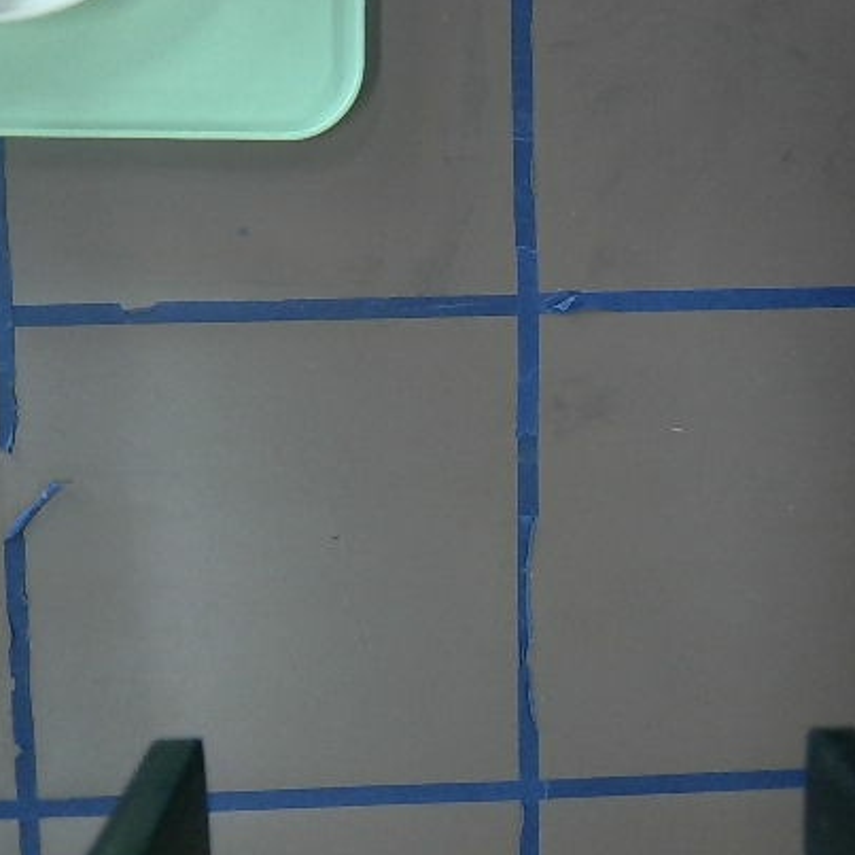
In the plane perpendicular to the gripper's axis, the tool must move to align with the tray at [232, 37] by 10.4 centimeters to the left and 19.4 centimeters up.
From the viewpoint of this photo, the tray at [232, 37] is 45.1 centimeters away.
